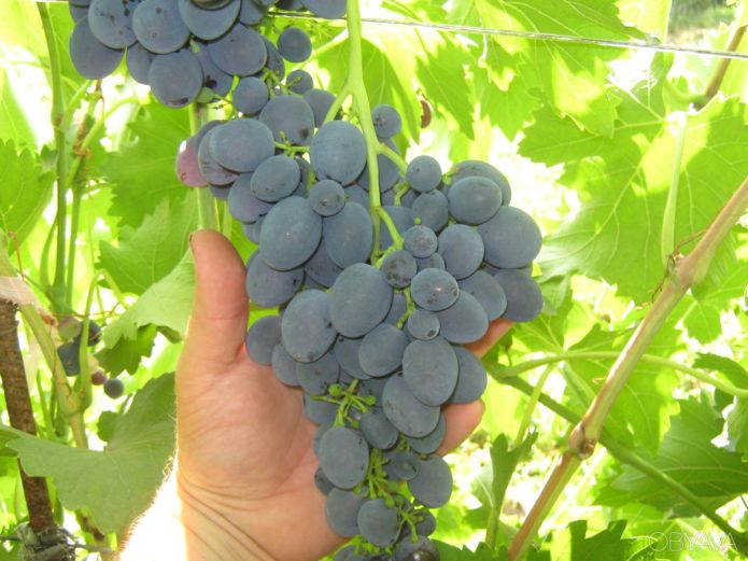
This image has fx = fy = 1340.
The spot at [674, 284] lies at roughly 73.2 centimetres from the camera.
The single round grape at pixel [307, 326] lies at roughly 58.2 centimetres from the camera.
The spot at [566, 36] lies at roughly 73.6 centimetres from the camera.
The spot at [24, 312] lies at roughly 76.9 centimetres from the camera.
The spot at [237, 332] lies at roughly 68.2 centimetres from the camera.
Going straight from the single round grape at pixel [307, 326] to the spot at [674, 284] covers 24.5 centimetres.
